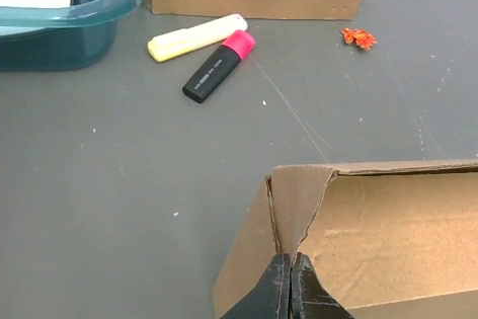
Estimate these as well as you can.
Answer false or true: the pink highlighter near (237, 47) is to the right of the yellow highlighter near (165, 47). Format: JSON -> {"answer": "true"}
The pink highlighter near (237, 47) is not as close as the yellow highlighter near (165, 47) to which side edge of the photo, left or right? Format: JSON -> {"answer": "left"}
